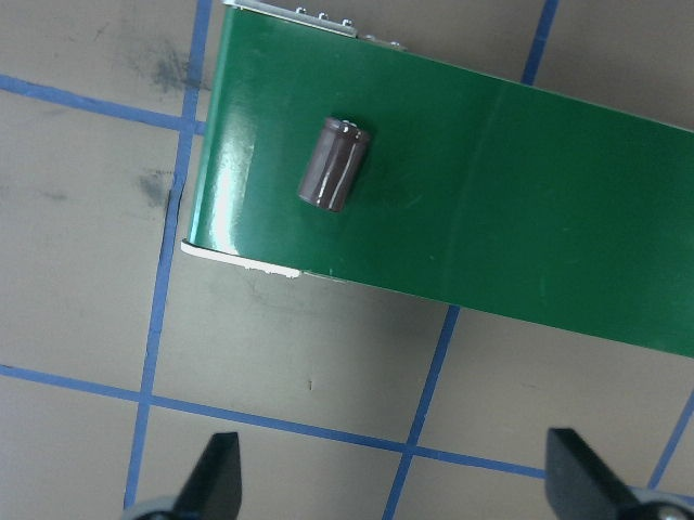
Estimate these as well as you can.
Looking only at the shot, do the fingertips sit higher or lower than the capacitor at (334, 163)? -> lower
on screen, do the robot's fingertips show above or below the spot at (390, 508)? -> above
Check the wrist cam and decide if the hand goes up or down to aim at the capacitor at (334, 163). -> up
